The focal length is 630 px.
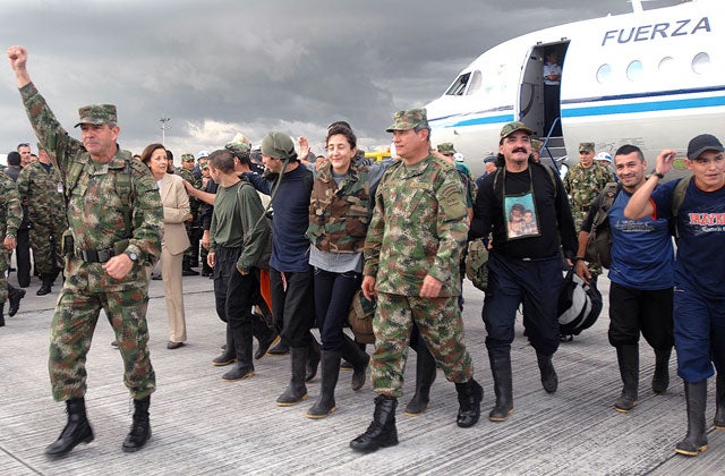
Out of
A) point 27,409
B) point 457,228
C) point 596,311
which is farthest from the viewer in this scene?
point 596,311

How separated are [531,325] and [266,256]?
2049 millimetres

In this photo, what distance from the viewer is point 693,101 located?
440 inches

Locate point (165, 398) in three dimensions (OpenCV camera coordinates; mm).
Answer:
(-1411, 1150, 4535)

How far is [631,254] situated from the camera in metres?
4.21

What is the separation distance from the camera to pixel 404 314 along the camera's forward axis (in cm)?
372

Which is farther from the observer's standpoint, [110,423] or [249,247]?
[249,247]

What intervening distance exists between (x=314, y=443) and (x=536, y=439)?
131 centimetres

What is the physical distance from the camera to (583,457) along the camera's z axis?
11.4 feet

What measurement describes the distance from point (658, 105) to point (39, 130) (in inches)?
430

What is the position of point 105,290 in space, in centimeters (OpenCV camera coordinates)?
(-144, 30, 355)

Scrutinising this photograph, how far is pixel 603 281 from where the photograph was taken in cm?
950

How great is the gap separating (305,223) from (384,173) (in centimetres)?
78

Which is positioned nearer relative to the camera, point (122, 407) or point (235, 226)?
point (122, 407)

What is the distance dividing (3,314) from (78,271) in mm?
5109

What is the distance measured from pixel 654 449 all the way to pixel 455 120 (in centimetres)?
1184

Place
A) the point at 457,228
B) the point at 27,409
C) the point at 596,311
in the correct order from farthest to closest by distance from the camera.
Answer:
the point at 596,311
the point at 27,409
the point at 457,228

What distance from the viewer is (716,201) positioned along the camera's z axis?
3.58 metres

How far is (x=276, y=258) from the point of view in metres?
4.57

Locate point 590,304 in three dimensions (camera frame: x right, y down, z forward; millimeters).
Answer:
(1837, 533, 5086)

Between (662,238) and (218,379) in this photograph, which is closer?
(662,238)

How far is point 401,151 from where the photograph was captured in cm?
375

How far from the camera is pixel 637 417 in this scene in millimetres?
4098
